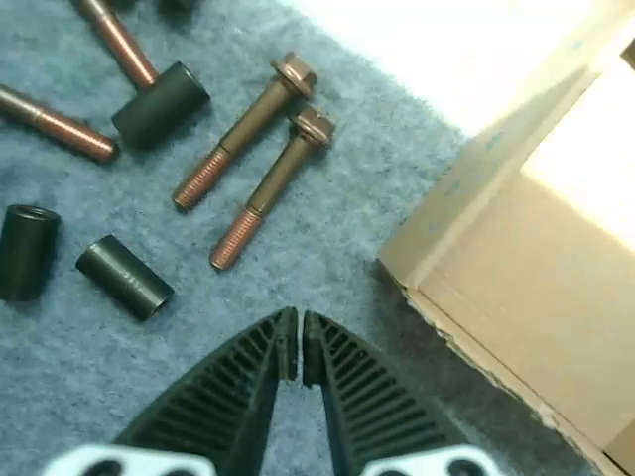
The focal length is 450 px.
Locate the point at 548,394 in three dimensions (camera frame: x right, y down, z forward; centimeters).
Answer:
(10.0, 7.1, 20.4)

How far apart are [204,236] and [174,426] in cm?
11.2

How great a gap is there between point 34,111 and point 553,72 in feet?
0.628

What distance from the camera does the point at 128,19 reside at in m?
0.174

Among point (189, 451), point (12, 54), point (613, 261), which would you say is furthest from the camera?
point (613, 261)

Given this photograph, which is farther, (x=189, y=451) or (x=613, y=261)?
(x=613, y=261)

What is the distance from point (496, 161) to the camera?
14.6 cm

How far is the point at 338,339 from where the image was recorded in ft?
0.373

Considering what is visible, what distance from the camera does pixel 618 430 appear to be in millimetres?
209

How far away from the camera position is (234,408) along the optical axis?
8.9 centimetres

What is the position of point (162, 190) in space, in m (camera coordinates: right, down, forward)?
(-0.068, -0.019, 0.182)

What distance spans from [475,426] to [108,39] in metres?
0.223

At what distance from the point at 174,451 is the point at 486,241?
154 mm

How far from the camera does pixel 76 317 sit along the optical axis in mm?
186

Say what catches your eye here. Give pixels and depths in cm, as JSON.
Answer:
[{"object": "cardboard box", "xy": [516, 257], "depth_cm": 19.5}]

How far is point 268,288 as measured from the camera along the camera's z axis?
19.0 centimetres

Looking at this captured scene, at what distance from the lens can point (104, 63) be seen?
0.175 m

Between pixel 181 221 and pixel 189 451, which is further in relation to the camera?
pixel 181 221
